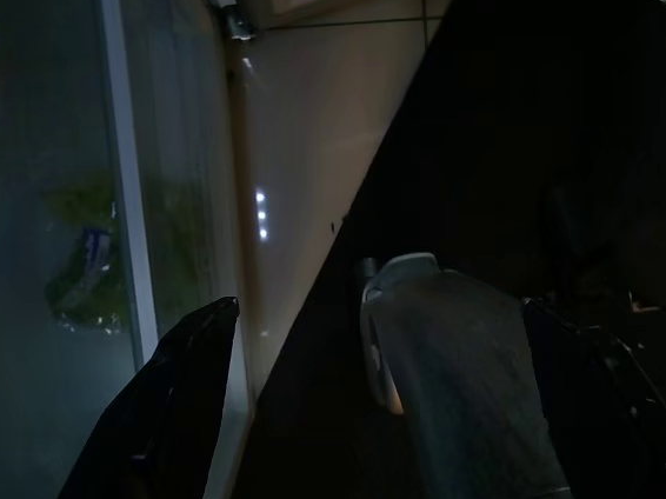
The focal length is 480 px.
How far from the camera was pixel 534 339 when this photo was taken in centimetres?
10.6

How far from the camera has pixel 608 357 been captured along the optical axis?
0.079m

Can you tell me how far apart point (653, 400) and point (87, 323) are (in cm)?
48.2

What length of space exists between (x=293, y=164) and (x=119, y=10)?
0.361 m

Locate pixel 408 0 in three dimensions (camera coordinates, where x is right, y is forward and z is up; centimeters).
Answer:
(10.3, 64.2, 33.5)

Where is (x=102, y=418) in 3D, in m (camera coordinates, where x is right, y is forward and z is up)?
(-0.036, 0.076, -0.027)

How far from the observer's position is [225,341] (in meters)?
0.107

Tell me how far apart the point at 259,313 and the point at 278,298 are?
35 mm

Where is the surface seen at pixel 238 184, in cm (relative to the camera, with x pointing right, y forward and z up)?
(-12.8, 66.0, 8.9)

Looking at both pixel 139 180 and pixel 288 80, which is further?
pixel 288 80

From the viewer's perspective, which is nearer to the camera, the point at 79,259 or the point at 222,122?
the point at 79,259

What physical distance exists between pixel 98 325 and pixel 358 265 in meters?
0.326

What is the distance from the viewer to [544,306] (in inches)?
4.05

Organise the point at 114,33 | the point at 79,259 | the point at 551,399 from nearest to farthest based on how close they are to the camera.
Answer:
the point at 551,399, the point at 114,33, the point at 79,259

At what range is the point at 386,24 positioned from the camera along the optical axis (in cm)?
64.4

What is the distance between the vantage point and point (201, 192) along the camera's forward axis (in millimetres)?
503

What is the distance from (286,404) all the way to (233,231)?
251 mm

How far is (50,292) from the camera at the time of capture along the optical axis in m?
0.436

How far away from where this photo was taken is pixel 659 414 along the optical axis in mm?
69

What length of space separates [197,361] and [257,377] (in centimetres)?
61.7

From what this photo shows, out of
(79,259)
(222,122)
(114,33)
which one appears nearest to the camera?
(114,33)

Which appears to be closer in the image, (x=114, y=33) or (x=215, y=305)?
(x=215, y=305)

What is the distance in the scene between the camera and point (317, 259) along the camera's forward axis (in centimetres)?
67.2
